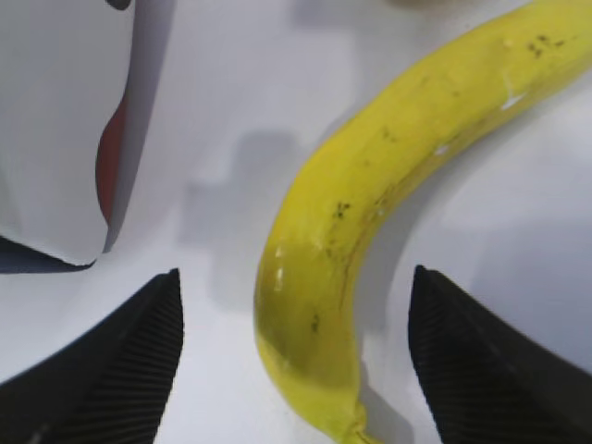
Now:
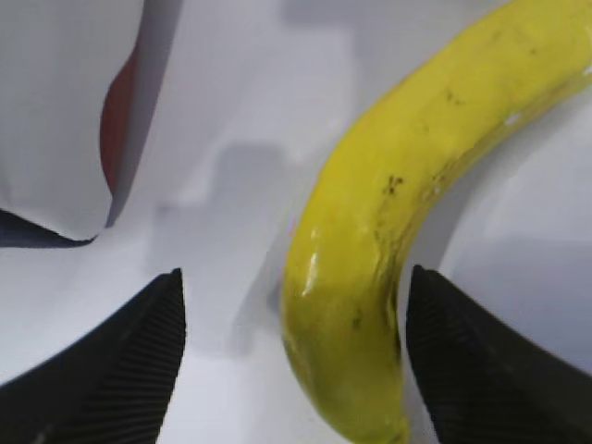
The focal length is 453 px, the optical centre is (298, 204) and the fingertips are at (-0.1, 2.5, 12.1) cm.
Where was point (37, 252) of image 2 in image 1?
[42, 278]
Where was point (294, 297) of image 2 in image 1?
[263, 305]
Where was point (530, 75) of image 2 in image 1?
[453, 113]
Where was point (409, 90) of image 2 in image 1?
[353, 129]
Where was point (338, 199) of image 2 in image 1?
[296, 223]
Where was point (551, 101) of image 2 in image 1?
[480, 131]
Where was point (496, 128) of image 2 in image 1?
[427, 158]
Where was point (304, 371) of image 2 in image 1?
[274, 368]
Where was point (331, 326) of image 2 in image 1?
[294, 330]
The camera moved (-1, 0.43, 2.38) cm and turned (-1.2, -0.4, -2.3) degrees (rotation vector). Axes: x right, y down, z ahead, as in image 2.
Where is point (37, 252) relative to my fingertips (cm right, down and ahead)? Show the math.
Same point in image 1: (42, 278)
Lens distortion: small
Without the rotation = (42, 278) rotated by (1.2, 0.4, 2.3) degrees = (44, 258)
Disparity in x = 44 - 37 = 7 px, too small to triangulate
Depth by eye ≈ 16.4 cm
Right of the camera ≈ -9.3 cm
Down from the camera ≈ 1.7 cm
From the fingertips = (right, down, depth) - fingertips = (-9.3, 1.7, 16.4) - (-0.1, 2.5, 12.1) = (-9.2, -0.8, 4.3) cm
Between the fingers? no
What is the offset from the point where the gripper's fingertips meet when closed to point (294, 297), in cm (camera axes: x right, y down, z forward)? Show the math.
Same point in image 1: (263, 305)
Lens distortion: small
Without the rotation = (263, 305) rotated by (1.2, 0.4, 2.3) degrees = (263, 294)
Disparity in x = 263 - 294 = -31 px
Pixels from centre = 263 - 298 = -35 px
Depth = (focal length * move right - pixels from centre * move ahead) / disparity = (453 * (-1) - (-35) * 2.38) / (-31) = (-453 - (-83.3)) / (-31) = -369.7 / (-31) = 11.9 cm
Right of the camera = (x - centre x) * depth / focal length = (294 - 298) * 11.9 / 453 = -0.1 cm
Down from the camera = (y - centre y) * depth / focal length = (297 - 204) * 11.9 / 453 = 2.4 cm
From the fingertips = (right, down, depth) - fingertips = (-0.1, 2.4, 11.9) - (-0.1, 2.5, 12.1) = (0.0, -0.1, -0.2) cm
Between the fingers? yes
